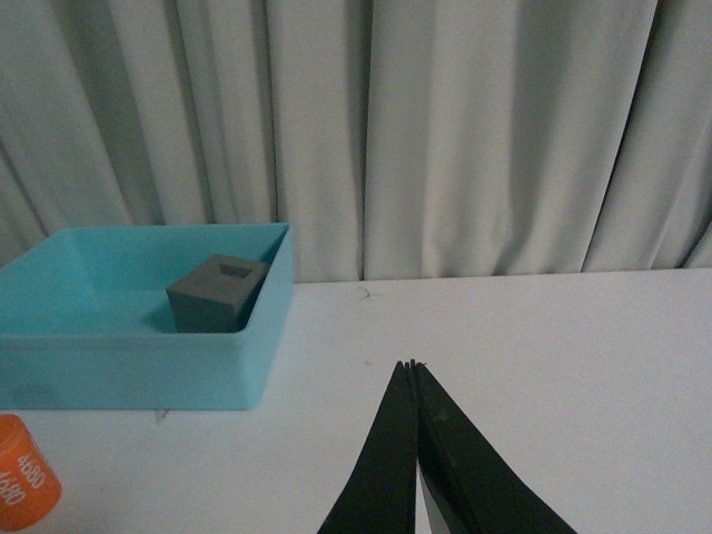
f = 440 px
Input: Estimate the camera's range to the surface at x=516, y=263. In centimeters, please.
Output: 65.3 centimeters
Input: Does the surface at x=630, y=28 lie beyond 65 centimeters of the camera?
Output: No
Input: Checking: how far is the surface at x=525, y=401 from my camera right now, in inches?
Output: 17.8 inches
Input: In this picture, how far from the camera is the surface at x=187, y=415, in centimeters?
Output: 44.4 centimeters
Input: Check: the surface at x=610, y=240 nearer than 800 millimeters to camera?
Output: Yes
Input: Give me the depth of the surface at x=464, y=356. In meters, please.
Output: 0.512 meters
